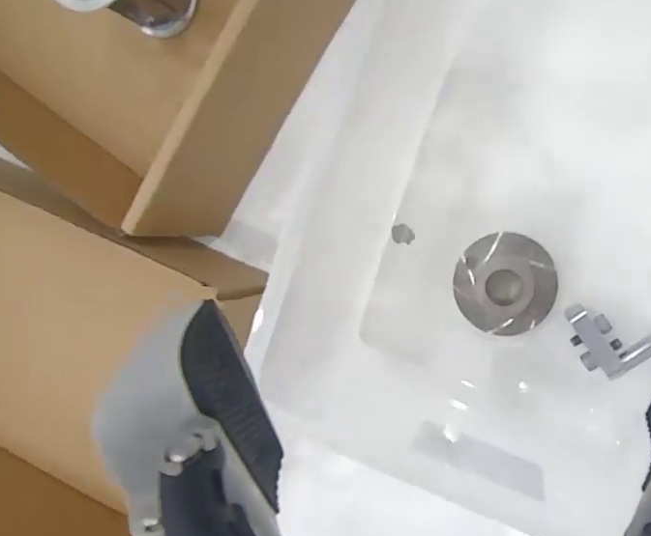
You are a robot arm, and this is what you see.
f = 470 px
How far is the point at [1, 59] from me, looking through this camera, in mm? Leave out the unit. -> 330
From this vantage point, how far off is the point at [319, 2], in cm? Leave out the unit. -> 23.7
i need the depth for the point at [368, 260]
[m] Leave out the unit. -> 0.265
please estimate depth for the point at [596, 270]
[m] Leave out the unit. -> 0.222
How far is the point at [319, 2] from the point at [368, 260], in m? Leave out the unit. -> 0.129
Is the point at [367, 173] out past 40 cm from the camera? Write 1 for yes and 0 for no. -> 0
